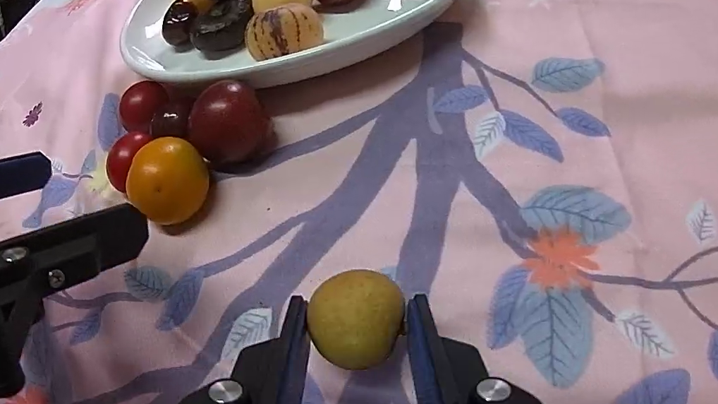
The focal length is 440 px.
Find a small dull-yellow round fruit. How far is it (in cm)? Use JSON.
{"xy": [357, 310], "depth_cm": 10.7}
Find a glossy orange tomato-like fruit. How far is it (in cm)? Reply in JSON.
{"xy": [168, 179], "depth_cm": 16.8}
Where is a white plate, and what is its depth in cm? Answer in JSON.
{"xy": [141, 42], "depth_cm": 26.7}
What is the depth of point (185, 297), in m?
0.164
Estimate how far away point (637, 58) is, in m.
0.194
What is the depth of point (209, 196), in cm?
19.5
